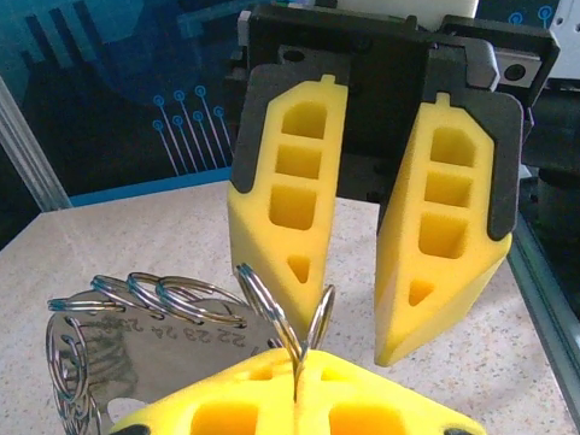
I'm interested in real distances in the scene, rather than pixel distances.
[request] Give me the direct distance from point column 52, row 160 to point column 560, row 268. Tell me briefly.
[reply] About 80.5 centimeters.
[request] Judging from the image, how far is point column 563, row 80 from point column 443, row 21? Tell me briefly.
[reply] I get 26.8 centimeters.
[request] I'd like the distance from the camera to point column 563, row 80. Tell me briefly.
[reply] About 34.8 centimeters.
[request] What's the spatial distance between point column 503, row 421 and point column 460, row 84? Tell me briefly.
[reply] They're about 26.2 centimeters apart.
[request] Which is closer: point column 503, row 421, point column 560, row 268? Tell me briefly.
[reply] Going with point column 503, row 421.
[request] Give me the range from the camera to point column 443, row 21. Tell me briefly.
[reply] Depth: 13.8 centimeters.
